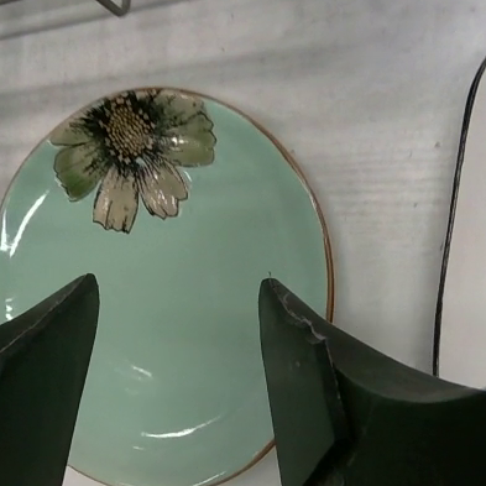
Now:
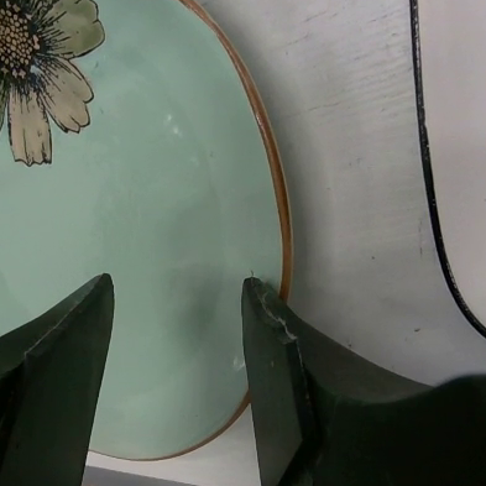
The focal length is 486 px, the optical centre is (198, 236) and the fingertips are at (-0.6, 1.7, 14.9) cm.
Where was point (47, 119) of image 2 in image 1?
[138, 200]
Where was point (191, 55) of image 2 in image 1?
[284, 199]
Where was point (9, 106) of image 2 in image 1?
[104, 179]
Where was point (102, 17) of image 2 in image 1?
[216, 148]
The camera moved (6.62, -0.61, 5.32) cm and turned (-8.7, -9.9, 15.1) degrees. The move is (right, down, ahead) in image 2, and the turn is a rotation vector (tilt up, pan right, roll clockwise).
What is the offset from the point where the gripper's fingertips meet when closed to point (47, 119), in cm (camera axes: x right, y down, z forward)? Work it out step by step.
In image 1: (138, 200)
Lens distortion: small
With the camera's turn undone = (138, 200) rotated by (8.7, 9.9, -15.1) degrees = (204, 132)
Disparity in x = 204 − 47 = 157 px
Pixels from centre = 204 − 198 = 6 px
Depth = (focal length × move right − pixels from centre × move ahead) / disparity = (486 × 6.62 − 6 × 5.32) / 157 = (3217.32 − 31.92) / 157 = 3185.4 / 157 = 20.3 cm
Right of the camera = (x − centre x) × depth / focal length = (47 − 198) × 20.3 / 486 = -6.3 cm
Down from the camera = (y − centre y) × depth / focal length = (119 − 236) × 20.3 / 486 = -4.9 cm
Offset = (right, down, depth) − fingertips = (-6.3, -4.9, 20.3) − (-0.6, 1.7, 14.9) = (-5.7, -6.6, 5.4) cm
Would the fingertips close on that exact spot? no
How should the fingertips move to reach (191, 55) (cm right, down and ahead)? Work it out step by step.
In image 1: (284, 199)
Lens distortion: small
With the camera's turn undone = (284, 199) rotated by (8.7, 9.9, -15.1) degrees = (353, 86)
Disparity in x = 353 − 191 = 162 px
Pixels from centre = 353 − 198 = 155 px
Depth = (focal length × move right − pixels from centre × move ahead) / disparity = (486 × 6.62 − 155 × 5.32) / 162 = (3217.32 − 824.6) / 162 = 2392.72 / 162 = 14.8 cm
Right of the camera = (x − centre x) × depth / focal length = (191 − 198) × 14.8 / 486 = -0.2 cm
Down from the camera = (y − centre y) × depth / focal length = (55 − 236) × 14.8 / 486 = -5.5 cm
Offset = (right, down, depth) − fingertips = (-0.2, -5.5, 14.8) − (-0.6, 1.7, 14.9) = (0.4, -7.2, -0.1) cm
Would the fingertips close on that exact spot? no
